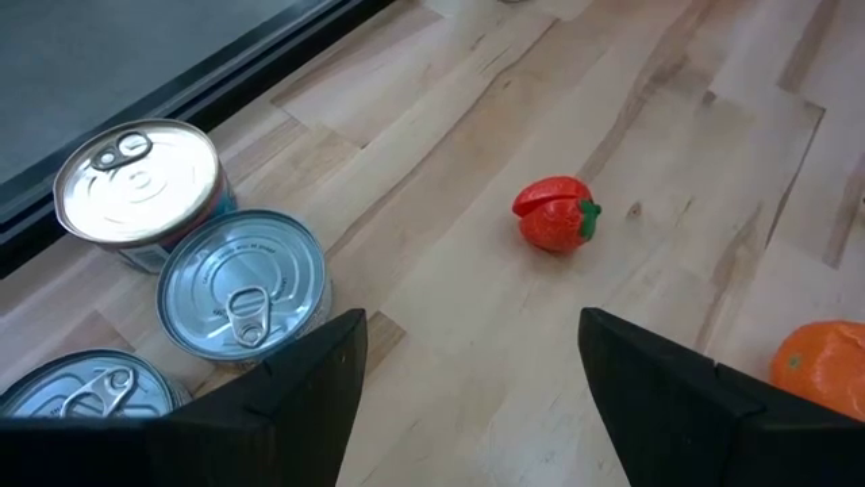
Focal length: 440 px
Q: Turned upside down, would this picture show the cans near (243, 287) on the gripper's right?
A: yes
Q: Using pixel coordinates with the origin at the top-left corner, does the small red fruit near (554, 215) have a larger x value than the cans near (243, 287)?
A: yes
